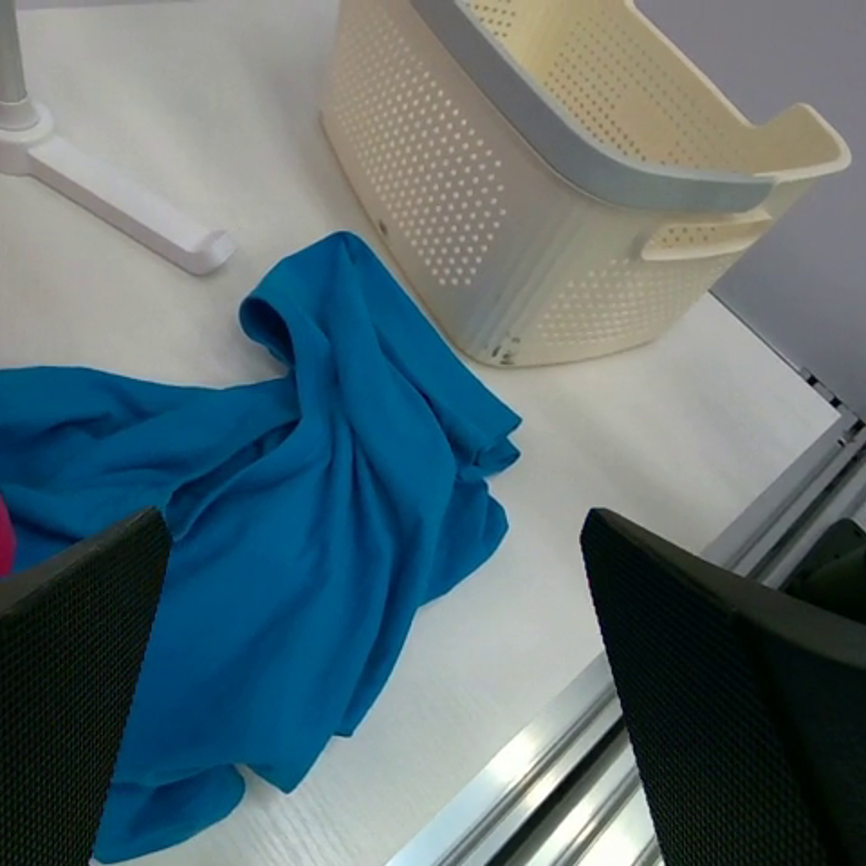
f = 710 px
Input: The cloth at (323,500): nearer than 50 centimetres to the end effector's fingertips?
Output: Yes
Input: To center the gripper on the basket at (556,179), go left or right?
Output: Right
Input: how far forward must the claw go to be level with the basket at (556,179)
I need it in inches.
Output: 11.3 inches
